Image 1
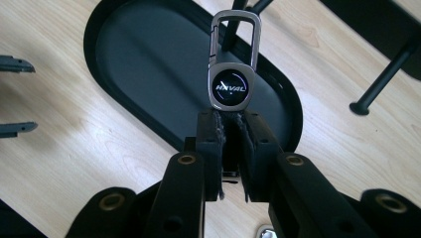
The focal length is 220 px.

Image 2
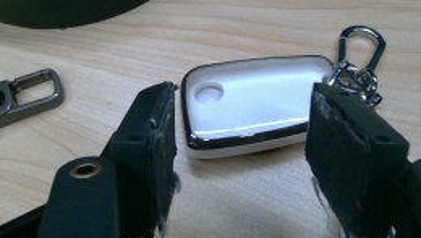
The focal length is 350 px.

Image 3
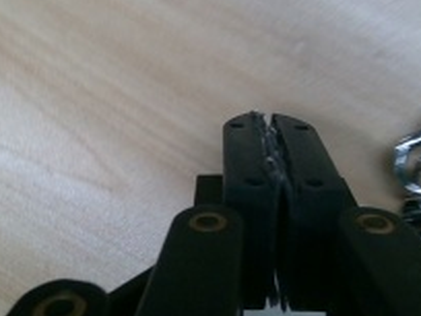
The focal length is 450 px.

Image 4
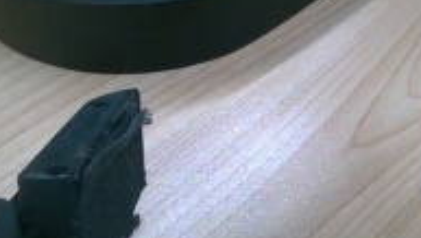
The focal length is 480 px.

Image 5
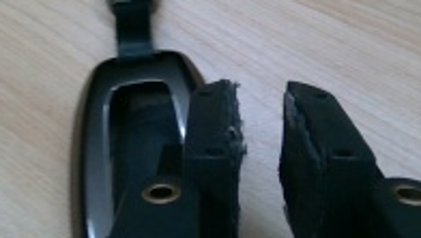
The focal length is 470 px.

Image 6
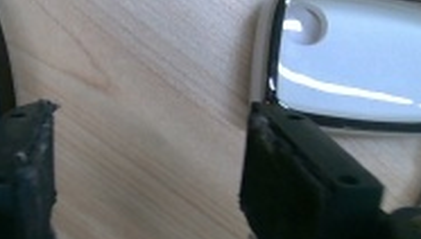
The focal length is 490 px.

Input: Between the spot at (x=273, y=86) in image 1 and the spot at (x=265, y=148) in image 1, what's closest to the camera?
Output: the spot at (x=265, y=148) in image 1
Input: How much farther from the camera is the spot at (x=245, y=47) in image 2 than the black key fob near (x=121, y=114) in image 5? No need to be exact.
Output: 51 millimetres
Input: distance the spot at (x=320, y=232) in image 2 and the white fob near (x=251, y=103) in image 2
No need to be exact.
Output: approximately 54 millimetres
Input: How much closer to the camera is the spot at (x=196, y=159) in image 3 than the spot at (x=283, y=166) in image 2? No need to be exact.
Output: 24 millimetres
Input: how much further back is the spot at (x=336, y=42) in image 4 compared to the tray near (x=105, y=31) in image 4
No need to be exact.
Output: approximately 23 millimetres
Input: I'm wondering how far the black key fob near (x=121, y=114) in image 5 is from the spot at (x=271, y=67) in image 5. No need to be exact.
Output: approximately 52 millimetres
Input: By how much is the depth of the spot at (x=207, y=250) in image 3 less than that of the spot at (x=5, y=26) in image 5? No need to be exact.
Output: 94 millimetres
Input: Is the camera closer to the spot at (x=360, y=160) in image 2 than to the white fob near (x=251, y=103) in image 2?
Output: yes
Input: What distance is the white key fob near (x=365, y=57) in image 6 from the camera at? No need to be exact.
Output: approximately 147 millimetres
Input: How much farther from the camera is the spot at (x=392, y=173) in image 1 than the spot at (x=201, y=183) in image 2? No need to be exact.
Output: 159 millimetres
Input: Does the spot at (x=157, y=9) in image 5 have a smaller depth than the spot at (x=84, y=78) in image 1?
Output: yes
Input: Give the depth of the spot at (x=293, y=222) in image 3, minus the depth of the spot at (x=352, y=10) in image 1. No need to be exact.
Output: -28 millimetres
